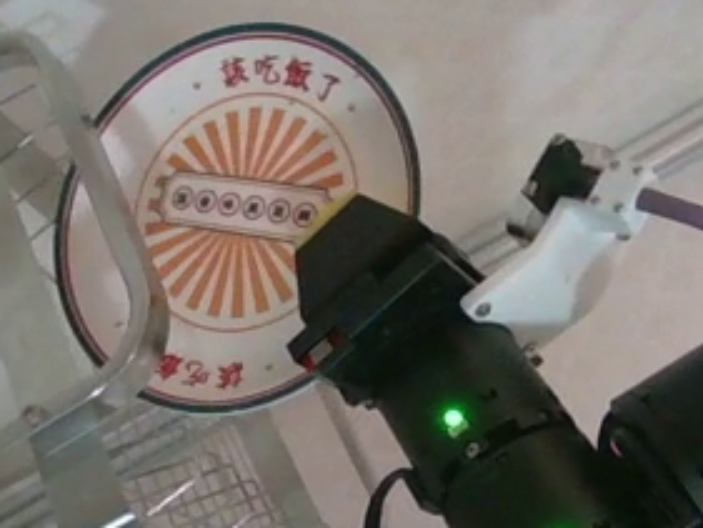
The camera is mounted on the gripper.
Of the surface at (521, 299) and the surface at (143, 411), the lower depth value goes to the surface at (521, 299).
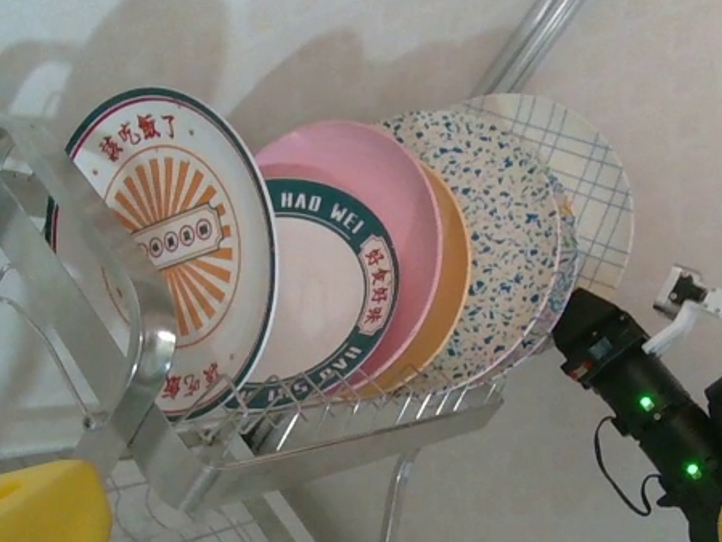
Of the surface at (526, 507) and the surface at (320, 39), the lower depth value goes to the surface at (320, 39).
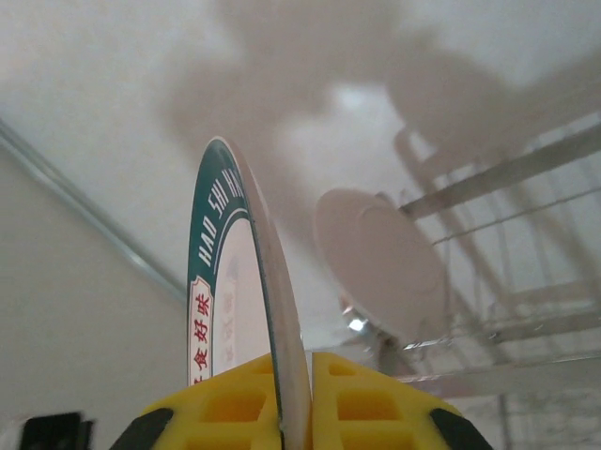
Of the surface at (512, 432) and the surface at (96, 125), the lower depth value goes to the surface at (512, 432).
